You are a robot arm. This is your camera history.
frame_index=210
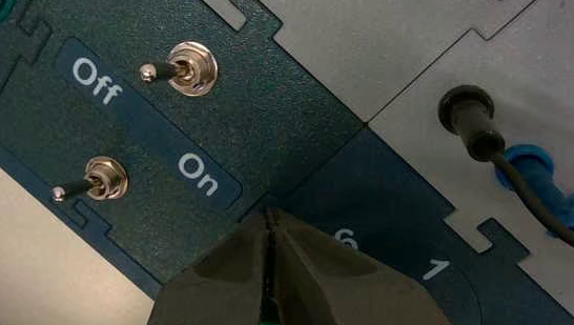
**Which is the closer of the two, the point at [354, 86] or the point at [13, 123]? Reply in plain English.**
Should be the point at [354, 86].

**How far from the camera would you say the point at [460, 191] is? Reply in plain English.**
Close to 0.135 m.

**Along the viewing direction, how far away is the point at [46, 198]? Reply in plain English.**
Roughly 0.164 m from the viewpoint.

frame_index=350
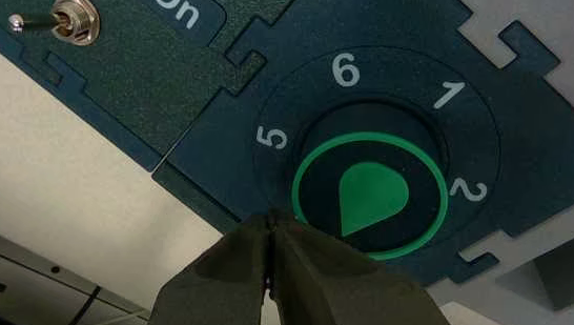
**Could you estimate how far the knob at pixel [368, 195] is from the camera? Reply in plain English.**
I'd say 0.124 m.

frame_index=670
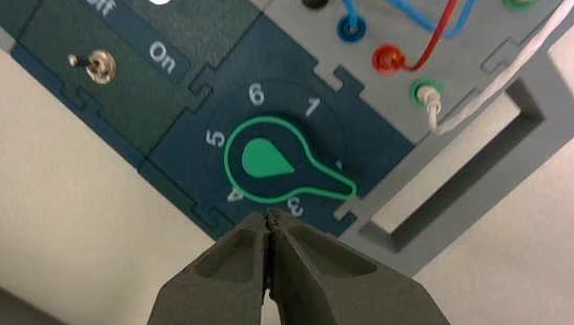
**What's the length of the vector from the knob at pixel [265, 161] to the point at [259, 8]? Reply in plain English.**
Close to 0.074 m.

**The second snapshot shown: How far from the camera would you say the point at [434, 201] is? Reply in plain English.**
Maybe 0.121 m.

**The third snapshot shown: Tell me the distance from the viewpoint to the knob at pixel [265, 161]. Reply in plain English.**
Around 0.210 m.

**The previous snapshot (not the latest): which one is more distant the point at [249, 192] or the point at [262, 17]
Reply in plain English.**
The farther one is the point at [249, 192].

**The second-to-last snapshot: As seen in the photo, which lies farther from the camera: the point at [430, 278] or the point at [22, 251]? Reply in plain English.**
The point at [22, 251] is the farther one.

